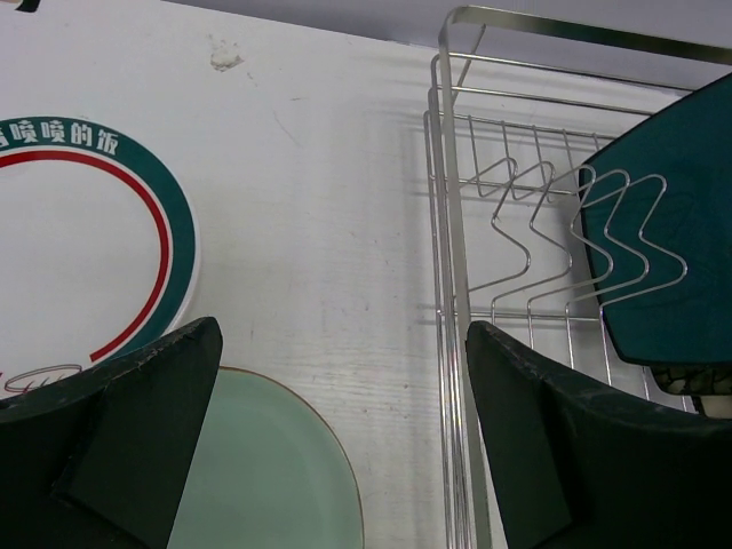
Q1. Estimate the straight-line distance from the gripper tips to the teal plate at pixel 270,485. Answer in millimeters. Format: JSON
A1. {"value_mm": 179}

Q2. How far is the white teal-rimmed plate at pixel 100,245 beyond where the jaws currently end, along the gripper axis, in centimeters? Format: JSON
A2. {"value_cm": 12.7}

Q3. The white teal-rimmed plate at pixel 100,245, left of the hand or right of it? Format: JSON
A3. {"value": "left"}

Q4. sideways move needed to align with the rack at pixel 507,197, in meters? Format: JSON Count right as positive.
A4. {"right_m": 0.133}

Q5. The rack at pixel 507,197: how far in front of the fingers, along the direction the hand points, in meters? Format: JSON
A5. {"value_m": 0.218}

